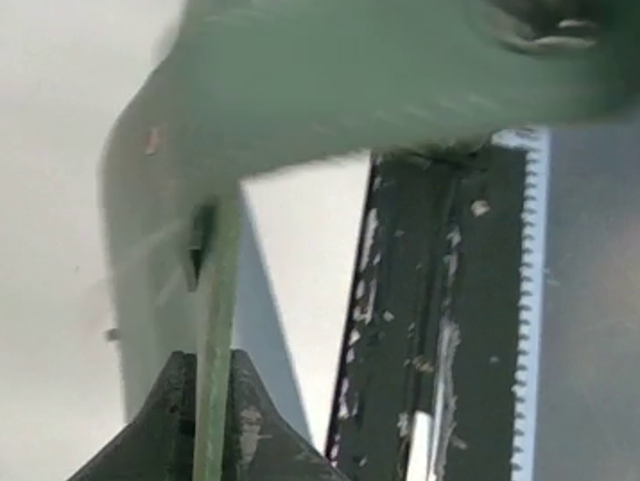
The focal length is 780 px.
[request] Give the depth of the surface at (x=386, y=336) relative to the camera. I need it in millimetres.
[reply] 505 mm
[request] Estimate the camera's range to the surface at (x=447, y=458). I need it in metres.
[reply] 0.479 m
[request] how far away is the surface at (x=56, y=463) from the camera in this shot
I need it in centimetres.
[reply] 41.1 cm
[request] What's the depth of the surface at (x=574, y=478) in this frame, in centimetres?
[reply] 50.0 cm
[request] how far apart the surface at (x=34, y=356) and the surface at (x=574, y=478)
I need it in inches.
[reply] 13.4 in
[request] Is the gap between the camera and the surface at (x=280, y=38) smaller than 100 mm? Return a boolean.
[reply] True
